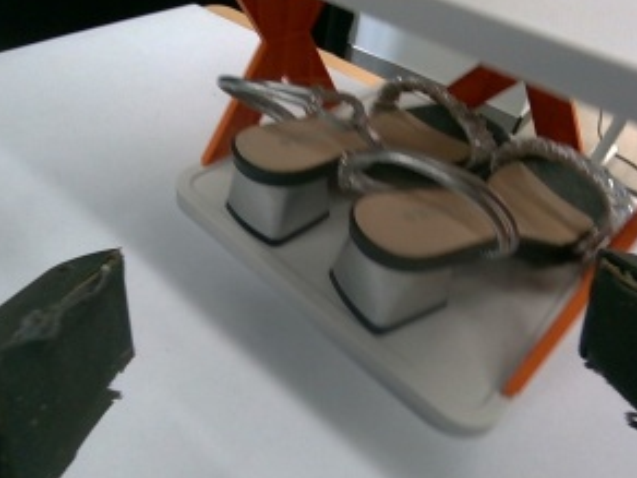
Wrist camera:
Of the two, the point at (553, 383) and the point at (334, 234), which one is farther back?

the point at (334, 234)

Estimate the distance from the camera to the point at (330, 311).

approx. 25.2 centimeters

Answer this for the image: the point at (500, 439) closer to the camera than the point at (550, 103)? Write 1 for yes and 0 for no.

1

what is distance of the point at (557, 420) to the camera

approx. 23.2 centimeters

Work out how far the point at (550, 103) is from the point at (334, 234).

approx. 19.8 centimeters

